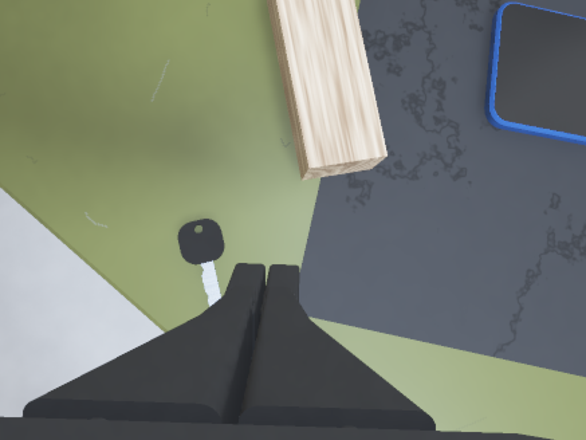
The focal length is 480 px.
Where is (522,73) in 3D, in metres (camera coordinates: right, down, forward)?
(0.122, -0.078, 0.250)

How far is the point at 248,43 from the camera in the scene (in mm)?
245

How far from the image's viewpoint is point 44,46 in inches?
9.19

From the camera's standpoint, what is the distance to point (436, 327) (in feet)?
0.78

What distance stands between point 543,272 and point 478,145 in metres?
0.07

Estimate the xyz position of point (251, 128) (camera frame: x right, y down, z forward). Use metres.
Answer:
(-0.020, -0.046, 0.240)

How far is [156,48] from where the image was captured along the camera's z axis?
0.24m

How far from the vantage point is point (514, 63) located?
0.821ft

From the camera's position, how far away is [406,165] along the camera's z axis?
0.25 metres

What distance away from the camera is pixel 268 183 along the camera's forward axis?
237 mm

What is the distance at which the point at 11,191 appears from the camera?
224 millimetres
